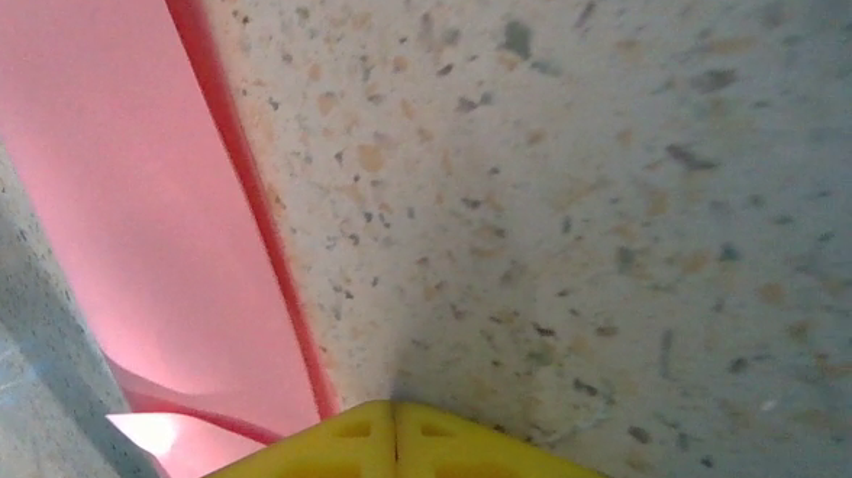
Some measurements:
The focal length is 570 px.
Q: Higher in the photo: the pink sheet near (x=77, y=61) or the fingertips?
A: the pink sheet near (x=77, y=61)
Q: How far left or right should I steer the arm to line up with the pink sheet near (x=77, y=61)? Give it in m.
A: left 0.071 m
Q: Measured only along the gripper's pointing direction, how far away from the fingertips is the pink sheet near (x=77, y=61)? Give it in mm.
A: 58 mm
